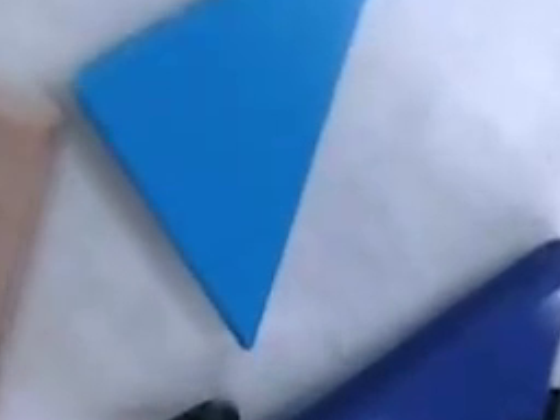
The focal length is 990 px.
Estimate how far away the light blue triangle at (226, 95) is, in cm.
9.2
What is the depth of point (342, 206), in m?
0.109
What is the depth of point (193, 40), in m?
0.092
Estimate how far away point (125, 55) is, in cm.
9.3
